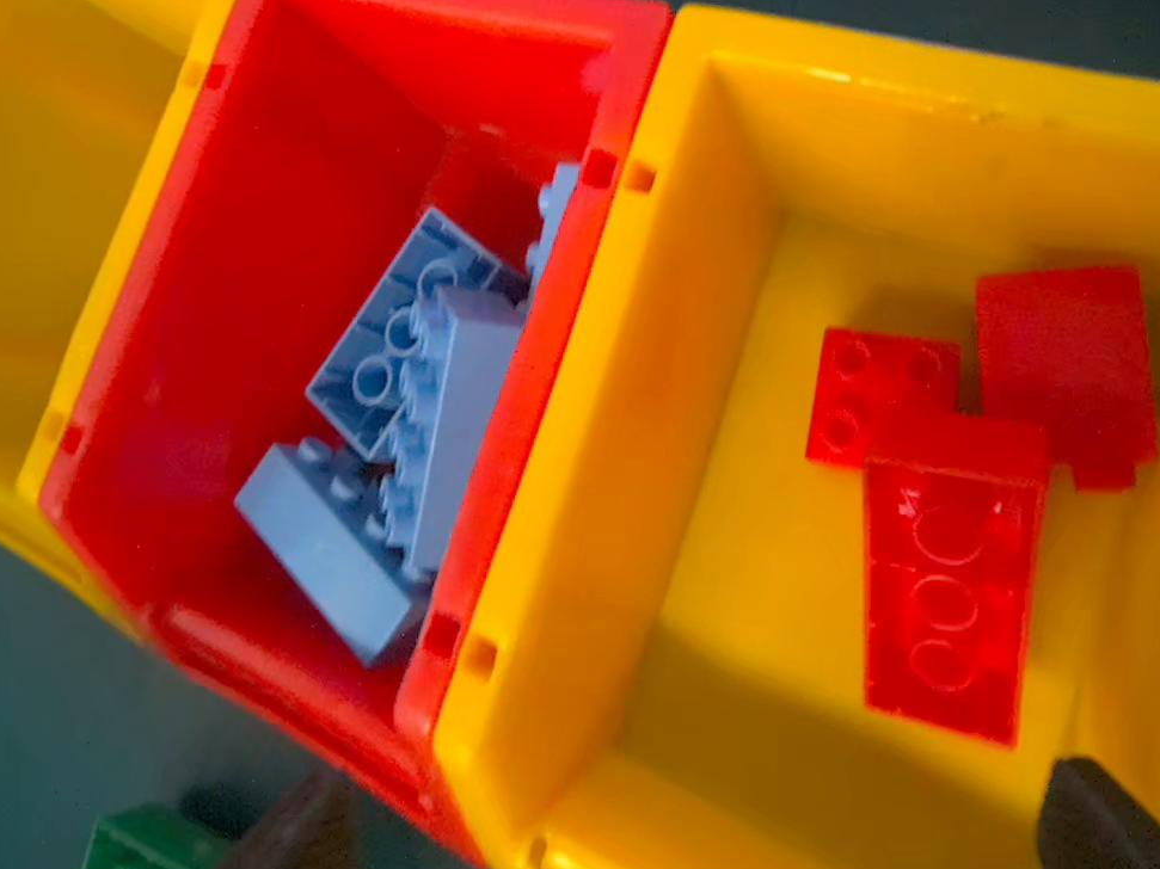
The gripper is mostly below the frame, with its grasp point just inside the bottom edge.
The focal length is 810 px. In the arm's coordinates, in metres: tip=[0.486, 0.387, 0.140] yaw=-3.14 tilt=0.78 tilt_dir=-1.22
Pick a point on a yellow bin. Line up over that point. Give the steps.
Yellow bin: pixel (786, 844)
Spot straight below the gripper: (803, 699)
Gap right in the image ~ -0.005 m
Gap up in the image ~ -0.030 m
Image right, in the arm's axes = (cos(yaw), sin(yaw)) = (cos(-3.14), sin(-3.14)) = (-1.000, -0.002)
Image up, in the arm's axes = (-sin(yaw), cos(yaw)) = (0.002, -1.000)
Move = gap right * image right + gap up * image up = -0.005 * (-1.000, -0.002) + (-0.030) * (0.002, -1.000) = (0.005, 0.030) m
New position = tip + move = (0.486, 0.387) + (0.005, 0.030) = (0.491, 0.417) m
Length of the move = sqrt(0.005**2 + 0.030**2) = 0.030 m
Already lined up (within 0.02 m)? 0.030 >= 0.02, so no
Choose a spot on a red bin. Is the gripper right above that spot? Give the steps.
Red bin: pixel (396, 93)
Spot straight below the gripper: (803, 699)
Gap right in the image ~ -0.102 m
Gap up in the image ~ 0.152 m
Image right, in the arm's axes = (cos(yaw), sin(yaw)) = (cos(-3.14), sin(-3.14)) = (-1.000, -0.002)
Image up, in the arm's axes = (-sin(yaw), cos(yaw)) = (0.002, -1.000)
Move = gap right * image right + gap up * image up = -0.102 * (-1.000, -0.002) + 0.152 * (0.002, -1.000) = (0.102, -0.152) m
New position = tip + move = (0.486, 0.387) + (0.102, -0.152) = (0.588, 0.235) m
Length of the move = sqrt(0.102**2 + (-0.152)**2) = 0.183 m
Lined up (within 0.02 m)? 0.183 >= 0.02, so no
